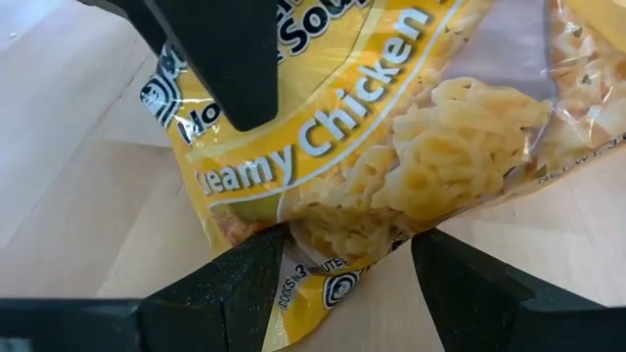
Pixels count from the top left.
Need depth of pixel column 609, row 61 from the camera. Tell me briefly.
Close to 6.9 cm.
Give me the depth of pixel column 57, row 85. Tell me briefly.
The depth is 19.5 cm.
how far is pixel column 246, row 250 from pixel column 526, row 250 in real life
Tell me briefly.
Just about 11.4 cm.
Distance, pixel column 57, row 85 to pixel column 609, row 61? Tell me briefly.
About 26.0 cm.
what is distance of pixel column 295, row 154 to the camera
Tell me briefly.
8.1 cm, roughly.
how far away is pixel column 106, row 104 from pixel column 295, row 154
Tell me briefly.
My estimate is 16.1 cm.
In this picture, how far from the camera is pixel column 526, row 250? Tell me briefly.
Close to 12.8 cm.
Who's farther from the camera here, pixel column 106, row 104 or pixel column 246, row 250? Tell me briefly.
Pixel column 106, row 104, by depth.
